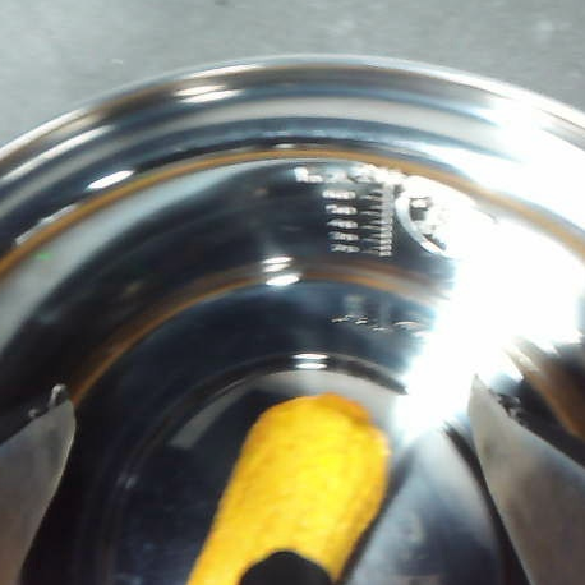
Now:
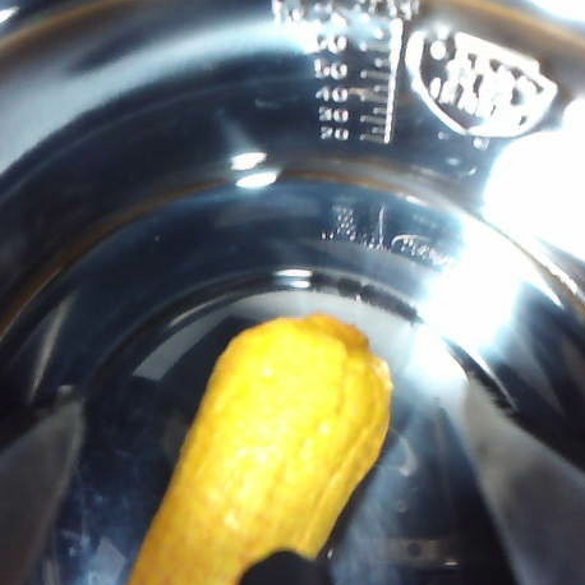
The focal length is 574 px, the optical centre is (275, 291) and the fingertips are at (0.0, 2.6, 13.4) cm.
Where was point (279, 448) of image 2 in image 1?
[298, 502]
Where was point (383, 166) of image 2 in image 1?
[383, 271]
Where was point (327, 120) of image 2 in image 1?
[337, 239]
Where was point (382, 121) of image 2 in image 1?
[378, 242]
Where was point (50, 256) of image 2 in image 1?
[111, 339]
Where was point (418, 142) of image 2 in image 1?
[409, 257]
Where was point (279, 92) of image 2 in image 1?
[300, 220]
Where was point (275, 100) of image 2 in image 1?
[298, 225]
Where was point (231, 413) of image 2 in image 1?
[261, 473]
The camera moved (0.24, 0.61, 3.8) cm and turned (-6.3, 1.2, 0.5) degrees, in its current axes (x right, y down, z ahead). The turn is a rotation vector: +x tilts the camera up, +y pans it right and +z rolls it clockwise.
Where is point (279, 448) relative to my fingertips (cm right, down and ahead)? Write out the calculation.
Same point in image 1: (298, 502)
Lens distortion: small, but the parallax is too slight for a reliable depth
Depth by eye ≈ 11.2 cm
Right of the camera = (x - centre x) * depth / focal length = (279 - 275) * 11.2 / 574 = 0.1 cm
Down from the camera = (y - centre y) * depth / focal length = (448 - 291) * 11.2 / 574 = 3.1 cm
From the fingertips = (right, down, depth) - fingertips = (0.1, 3.1, 11.2) - (0.0, 2.6, 13.4) = (0.1, 0.5, -2.2) cm
If I closed now, would that point be between the fingertips? yes
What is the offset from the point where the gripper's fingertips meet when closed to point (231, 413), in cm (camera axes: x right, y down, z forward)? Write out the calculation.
Same point in image 1: (261, 473)
Lens distortion: small
Corrected for the turn = (261, 473) rotated by (6.3, -1.2, -0.5) degrees = (251, 406)
Parallax in x = 251 - 231 = 20 px
Pixels from centre = 251 - 275 = -24 px
Depth = (focal length * move right - pixels from centre * move ahead) / parallax = (574 * 0.24 - (-24) * 3.8) / 20 = (137.76 - (-91.2)) / 20 = 228.96 / 20 = 11.4 cm
Right of the camera = (x - centre x) * depth / focal length = (231 - 275) * 11.4 / 574 = -0.9 cm
Down from the camera = (y - centre y) * depth / focal length = (413 - 291) * 11.4 / 574 = 2.4 cm
From the fingertips = (right, down, depth) - fingertips = (-0.9, 2.4, 11.4) - (0.0, 2.6, 13.4) = (-0.9, -0.2, -2.0) cm
If I closed now, would that point be between the fingertips? yes
